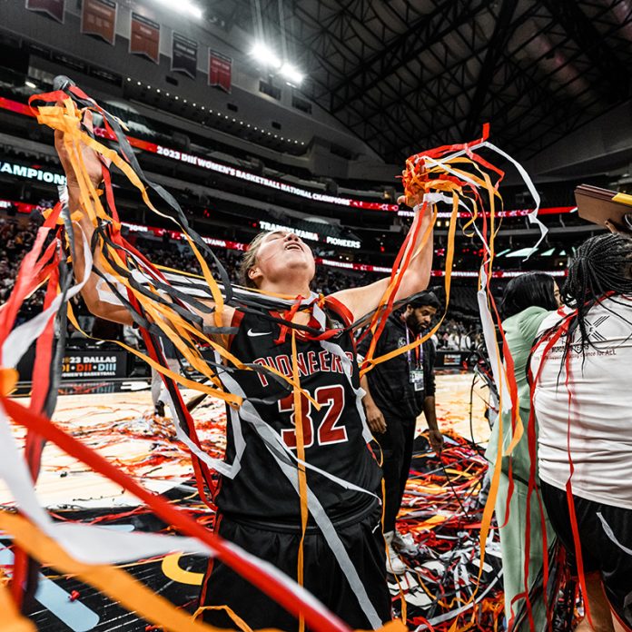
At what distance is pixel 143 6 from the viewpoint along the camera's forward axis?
17562 mm

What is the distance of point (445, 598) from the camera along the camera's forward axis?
2.08 meters

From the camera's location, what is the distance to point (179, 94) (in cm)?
2053

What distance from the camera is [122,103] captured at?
64.5 ft

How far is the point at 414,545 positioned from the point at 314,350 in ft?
6.26

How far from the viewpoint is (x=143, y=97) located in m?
20.1

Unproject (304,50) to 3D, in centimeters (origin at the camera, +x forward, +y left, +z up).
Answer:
(2069, 57, 1340)

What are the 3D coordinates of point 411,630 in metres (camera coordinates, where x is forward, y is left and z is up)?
(1.85, -0.43, -1.42)

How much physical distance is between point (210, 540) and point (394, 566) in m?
2.28

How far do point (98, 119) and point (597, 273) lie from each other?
1.65 m

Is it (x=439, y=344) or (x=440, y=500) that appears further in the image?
(x=439, y=344)

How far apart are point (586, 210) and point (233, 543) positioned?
6.62 ft

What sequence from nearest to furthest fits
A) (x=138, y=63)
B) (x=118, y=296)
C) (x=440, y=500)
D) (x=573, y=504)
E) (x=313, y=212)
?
(x=118, y=296) < (x=573, y=504) < (x=440, y=500) < (x=138, y=63) < (x=313, y=212)

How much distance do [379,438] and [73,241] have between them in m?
2.10

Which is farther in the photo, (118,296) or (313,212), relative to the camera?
(313,212)

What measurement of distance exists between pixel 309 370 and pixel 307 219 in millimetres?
26846

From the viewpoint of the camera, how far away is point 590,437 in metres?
1.30

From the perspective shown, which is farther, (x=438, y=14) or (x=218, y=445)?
(x=438, y=14)

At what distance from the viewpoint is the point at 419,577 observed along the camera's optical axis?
2283 millimetres

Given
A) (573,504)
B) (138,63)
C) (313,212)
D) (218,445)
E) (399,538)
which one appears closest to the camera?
(573,504)

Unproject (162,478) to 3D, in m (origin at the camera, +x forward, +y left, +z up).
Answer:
(3.54, 1.32, -1.41)

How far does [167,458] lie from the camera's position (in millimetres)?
4102

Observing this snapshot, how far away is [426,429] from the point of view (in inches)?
232
